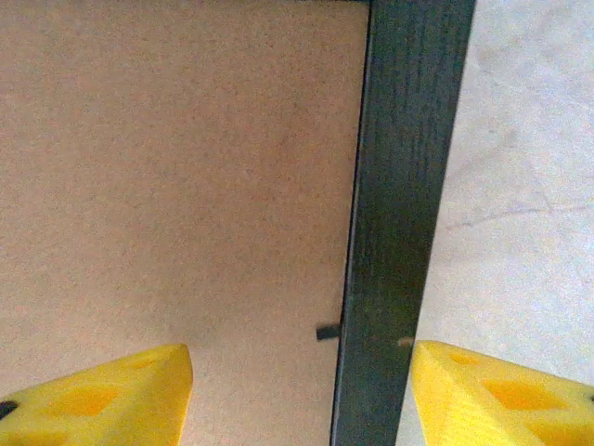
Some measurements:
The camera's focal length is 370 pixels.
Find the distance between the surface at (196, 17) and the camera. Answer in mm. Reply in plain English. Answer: The camera sees the surface at (196, 17) at a depth of 88 millimeters.
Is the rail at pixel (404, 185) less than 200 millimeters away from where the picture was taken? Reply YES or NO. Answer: YES.
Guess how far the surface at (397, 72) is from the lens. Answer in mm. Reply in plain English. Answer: The surface at (397, 72) is at a depth of 96 millimeters.
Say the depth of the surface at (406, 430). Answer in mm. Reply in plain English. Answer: Measured from the camera, the surface at (406, 430) is 137 millimeters away.
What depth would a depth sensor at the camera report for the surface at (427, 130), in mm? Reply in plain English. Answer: Measured from the camera, the surface at (427, 130) is 101 millimeters away.
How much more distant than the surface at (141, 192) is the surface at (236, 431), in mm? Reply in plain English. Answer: The depth of the surface at (236, 431) exceeds that of the surface at (141, 192) by 30 millimeters.
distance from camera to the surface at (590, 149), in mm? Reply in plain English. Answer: The surface at (590, 149) lies at roughly 99 millimeters from the camera.
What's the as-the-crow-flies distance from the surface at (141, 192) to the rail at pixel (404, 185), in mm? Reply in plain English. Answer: The distance of the surface at (141, 192) from the rail at pixel (404, 185) is about 75 millimeters.
